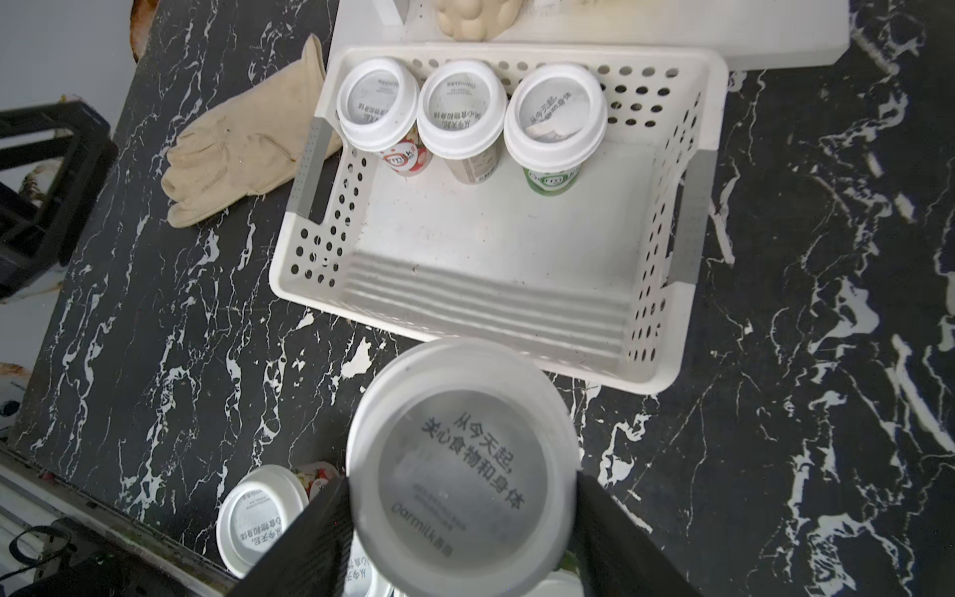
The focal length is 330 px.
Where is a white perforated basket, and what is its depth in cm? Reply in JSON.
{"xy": [565, 276], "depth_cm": 29.2}
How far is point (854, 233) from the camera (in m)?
0.25
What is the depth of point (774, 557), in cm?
23.2
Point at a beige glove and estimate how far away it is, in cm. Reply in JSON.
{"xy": [234, 156], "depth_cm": 40.1}
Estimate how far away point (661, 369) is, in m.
0.19
